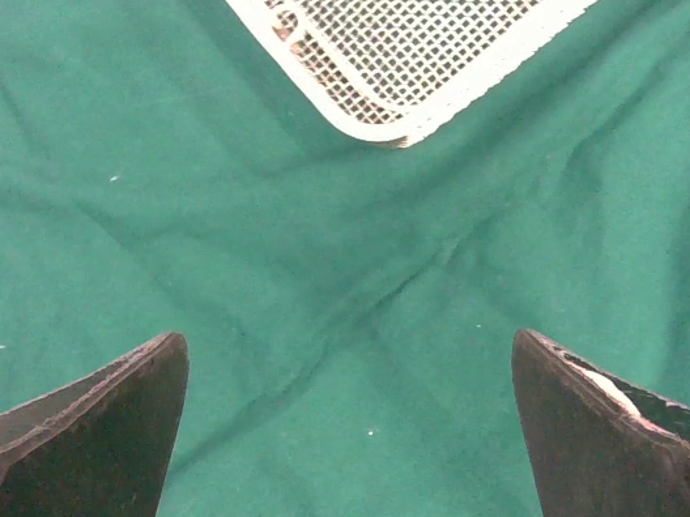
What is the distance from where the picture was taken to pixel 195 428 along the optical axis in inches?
12.58

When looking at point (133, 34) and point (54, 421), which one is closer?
point (54, 421)

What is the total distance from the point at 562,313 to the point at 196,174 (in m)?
0.210

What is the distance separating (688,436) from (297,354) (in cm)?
24.2

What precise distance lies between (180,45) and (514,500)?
306mm

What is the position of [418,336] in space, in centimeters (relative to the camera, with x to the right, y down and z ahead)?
(3.9, 4.1, 29.4)

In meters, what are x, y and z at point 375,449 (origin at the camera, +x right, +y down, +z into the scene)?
(0.017, 0.102, 0.299)

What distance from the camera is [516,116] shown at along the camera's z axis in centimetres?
28.2

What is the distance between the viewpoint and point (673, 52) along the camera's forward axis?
26.9 centimetres

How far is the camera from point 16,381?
1.130 feet

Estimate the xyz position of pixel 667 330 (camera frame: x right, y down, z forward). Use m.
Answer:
(0.157, 0.035, 0.270)

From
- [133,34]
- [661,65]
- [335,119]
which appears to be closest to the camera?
[335,119]

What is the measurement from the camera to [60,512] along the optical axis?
3.31 inches

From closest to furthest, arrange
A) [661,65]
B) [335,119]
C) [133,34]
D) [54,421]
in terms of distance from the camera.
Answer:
[54,421] → [335,119] → [661,65] → [133,34]

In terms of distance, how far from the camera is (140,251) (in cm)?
32.6

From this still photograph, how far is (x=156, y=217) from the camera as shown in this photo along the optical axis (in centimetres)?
32.4

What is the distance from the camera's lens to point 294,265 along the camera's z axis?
1.008ft

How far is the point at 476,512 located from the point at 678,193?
18.9 centimetres

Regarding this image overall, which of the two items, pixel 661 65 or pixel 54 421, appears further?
pixel 661 65

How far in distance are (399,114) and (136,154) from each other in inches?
5.99

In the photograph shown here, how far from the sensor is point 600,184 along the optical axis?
0.276m

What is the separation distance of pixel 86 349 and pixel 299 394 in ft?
0.435

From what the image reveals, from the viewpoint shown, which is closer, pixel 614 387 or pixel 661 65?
pixel 614 387
